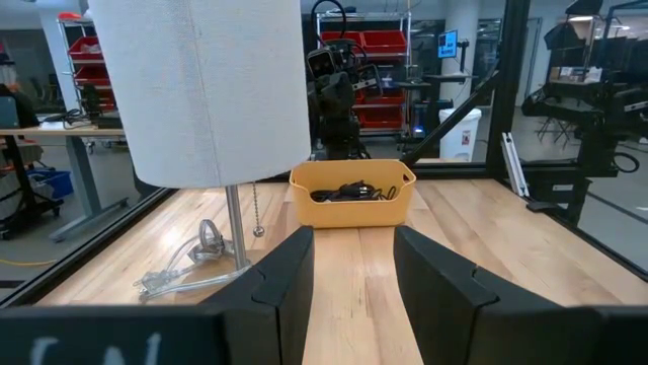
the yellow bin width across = 0.188 meters
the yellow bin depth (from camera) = 0.639 meters
